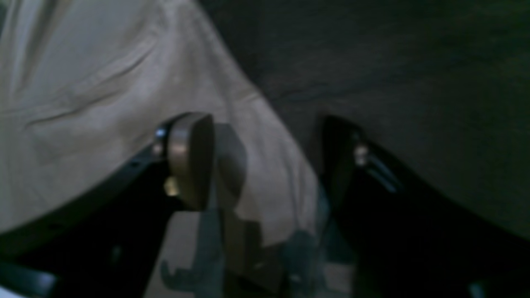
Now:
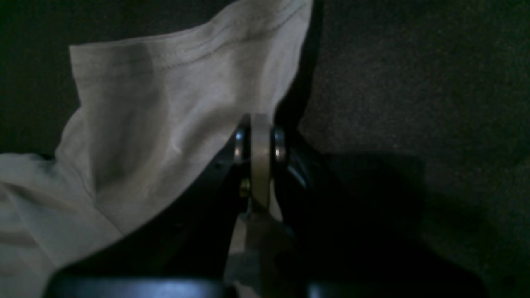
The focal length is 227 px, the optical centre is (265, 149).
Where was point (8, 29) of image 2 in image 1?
out of view
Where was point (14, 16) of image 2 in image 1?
out of view
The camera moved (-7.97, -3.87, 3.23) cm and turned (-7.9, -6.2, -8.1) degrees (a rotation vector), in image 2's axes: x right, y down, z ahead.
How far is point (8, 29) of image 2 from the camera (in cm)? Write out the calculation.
Same point in image 1: out of view, so can't triangulate
Depth: about 18.7 cm
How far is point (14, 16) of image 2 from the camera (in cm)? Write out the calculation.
Same point in image 1: out of view, so can't triangulate
Depth: about 18.3 cm
